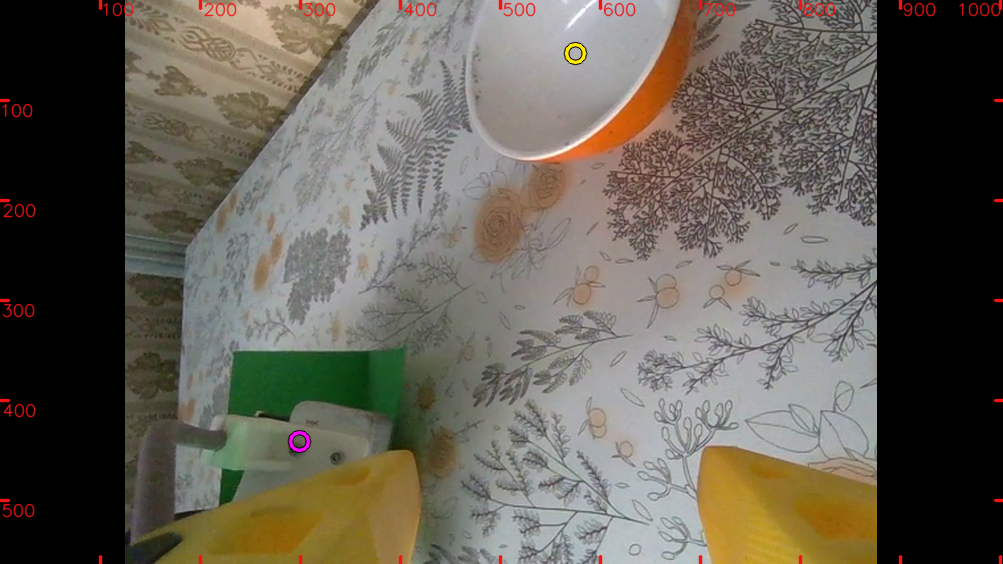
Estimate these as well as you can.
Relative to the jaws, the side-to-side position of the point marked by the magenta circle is 112 mm to the left.
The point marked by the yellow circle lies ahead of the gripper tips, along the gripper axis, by 217 mm.
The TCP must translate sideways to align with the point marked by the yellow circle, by 12 mm to the right.
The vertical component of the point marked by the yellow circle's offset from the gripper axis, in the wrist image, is 64 mm up.
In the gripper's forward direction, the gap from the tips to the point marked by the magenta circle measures 105 mm.
